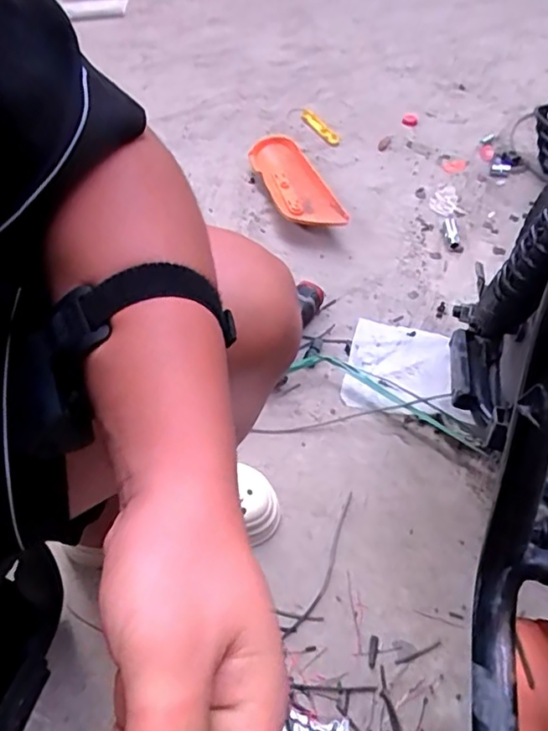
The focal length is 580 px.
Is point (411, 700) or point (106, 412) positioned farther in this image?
point (411, 700)

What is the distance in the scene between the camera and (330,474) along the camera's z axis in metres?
0.80

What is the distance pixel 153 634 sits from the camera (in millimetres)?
177

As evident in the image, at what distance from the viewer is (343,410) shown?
0.86 meters

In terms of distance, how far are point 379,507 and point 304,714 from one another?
10.35 inches

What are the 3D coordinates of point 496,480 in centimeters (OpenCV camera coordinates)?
(30.6, 15.9, 80.1)

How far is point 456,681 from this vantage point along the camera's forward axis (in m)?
0.66

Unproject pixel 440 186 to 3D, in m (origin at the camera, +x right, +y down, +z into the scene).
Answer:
(0.317, -0.341, 1.108)

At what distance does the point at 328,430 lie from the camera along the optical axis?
2.765ft

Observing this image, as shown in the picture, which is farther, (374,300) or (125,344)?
(374,300)

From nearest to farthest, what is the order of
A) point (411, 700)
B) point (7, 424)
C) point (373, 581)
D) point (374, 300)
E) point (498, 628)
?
point (7, 424) → point (498, 628) → point (411, 700) → point (373, 581) → point (374, 300)

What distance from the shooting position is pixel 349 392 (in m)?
0.87

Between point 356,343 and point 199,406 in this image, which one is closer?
point 199,406

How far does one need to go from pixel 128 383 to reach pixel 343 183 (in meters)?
0.96

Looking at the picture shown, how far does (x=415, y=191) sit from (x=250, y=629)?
3.387ft

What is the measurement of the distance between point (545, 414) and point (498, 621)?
167 millimetres

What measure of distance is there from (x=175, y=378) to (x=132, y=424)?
27 millimetres

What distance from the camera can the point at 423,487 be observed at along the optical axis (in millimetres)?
799

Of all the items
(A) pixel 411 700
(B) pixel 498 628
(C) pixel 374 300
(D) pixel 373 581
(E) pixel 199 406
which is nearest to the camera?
(E) pixel 199 406

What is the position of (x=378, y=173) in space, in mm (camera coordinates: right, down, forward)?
(202, -373, 1127)

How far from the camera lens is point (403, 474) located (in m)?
0.81

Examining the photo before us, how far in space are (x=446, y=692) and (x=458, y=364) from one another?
1.223 ft

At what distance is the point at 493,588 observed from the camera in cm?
43.8
